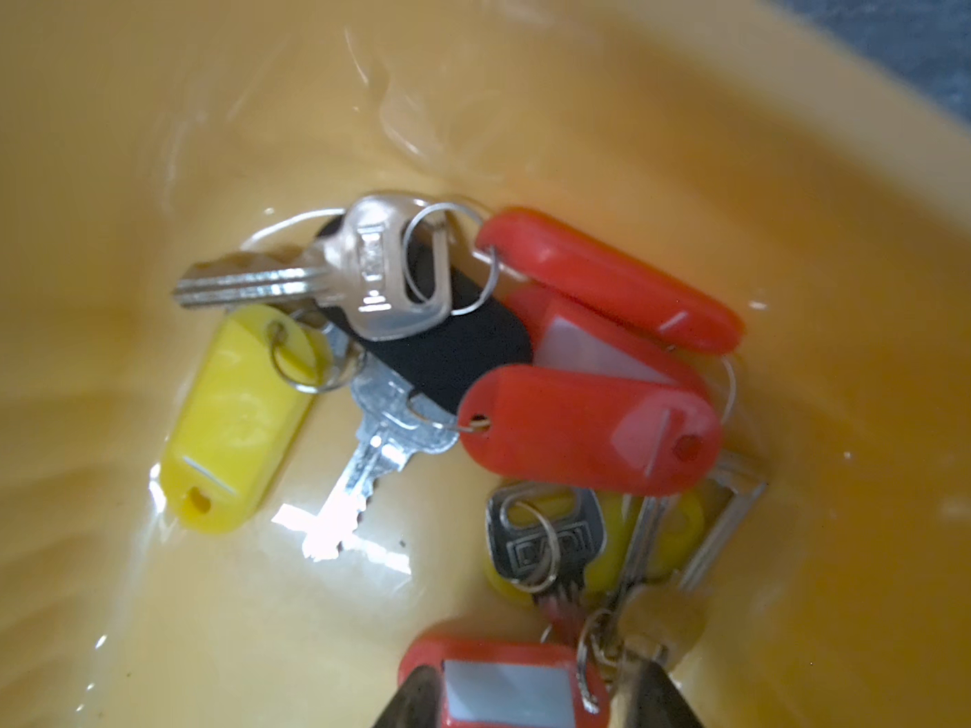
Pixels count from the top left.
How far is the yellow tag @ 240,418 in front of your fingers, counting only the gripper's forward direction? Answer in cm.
Approximately 1.9 cm.
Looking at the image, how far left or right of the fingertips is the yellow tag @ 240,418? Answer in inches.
2.3 in left.
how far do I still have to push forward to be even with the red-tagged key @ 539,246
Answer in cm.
Approximately 2.4 cm.
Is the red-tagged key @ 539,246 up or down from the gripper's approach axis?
Up.
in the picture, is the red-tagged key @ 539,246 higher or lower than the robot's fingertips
Higher.
